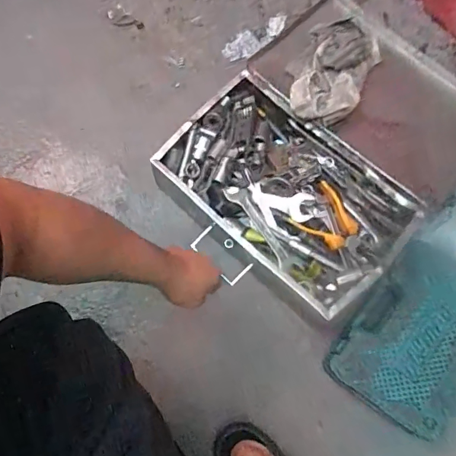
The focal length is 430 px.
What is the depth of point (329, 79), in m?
0.693
